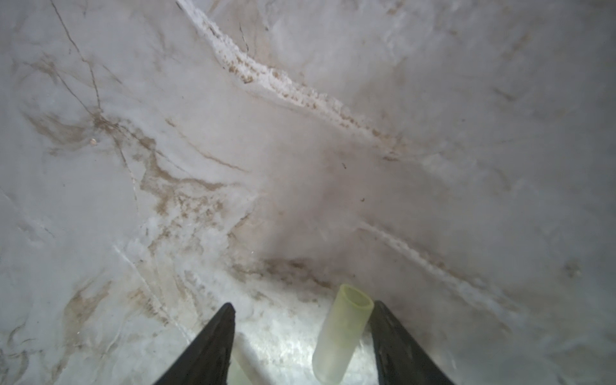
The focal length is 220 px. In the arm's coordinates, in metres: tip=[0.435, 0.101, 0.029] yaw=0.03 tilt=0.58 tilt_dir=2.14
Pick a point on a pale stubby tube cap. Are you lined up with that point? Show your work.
Pale stubby tube cap: at (349, 313)
Where the gripper would land: (308, 301)
Gap right in the image ≈ 0.020 m
Gap up in the image ≈ -0.001 m
Image right, in the arm's axes = (cos(yaw), sin(yaw)) = (cos(0.03), sin(0.03)) = (1.000, 0.030)
Image up, in the arm's axes = (-sin(yaw), cos(yaw)) = (-0.030, 1.000)
Move = gap right · image right + gap up · image up = 0.020 · (1.000, 0.030) + (-0.001) · (-0.030, 1.000) = (0.020, 0.000) m
Target = tip + move = (0.435, 0.101) + (0.020, 0.000) = (0.455, 0.101) m
Length of the move = √(0.020² + 0.000²) = 0.02000 m
Lined up (within 0.02 m)? 0.02000 ≥ 0.02, so no
